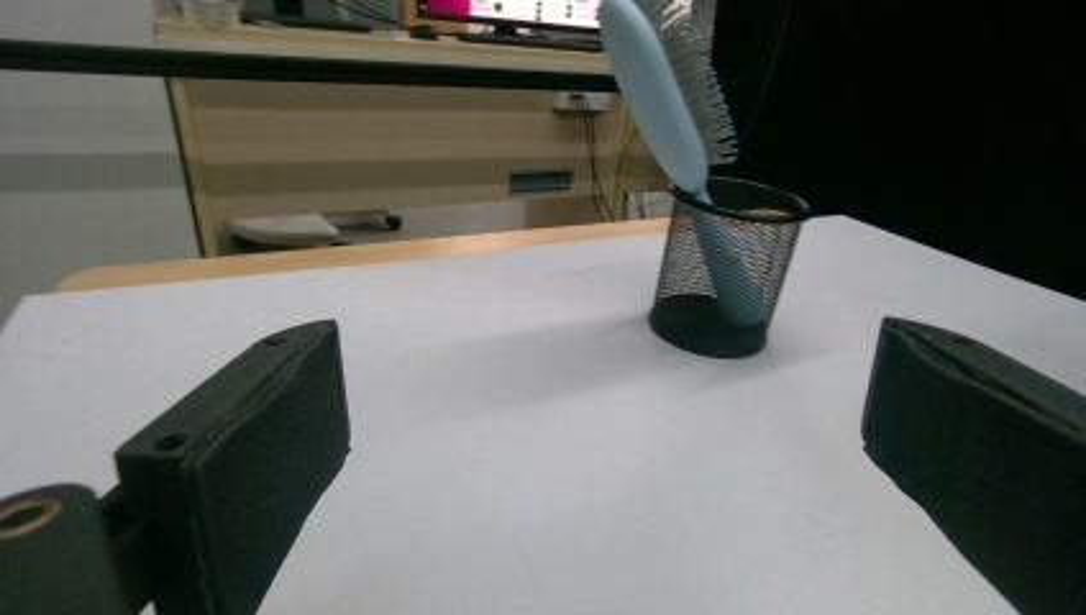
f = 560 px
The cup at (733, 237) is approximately 74 mm in width.
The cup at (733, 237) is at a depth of 325 mm.
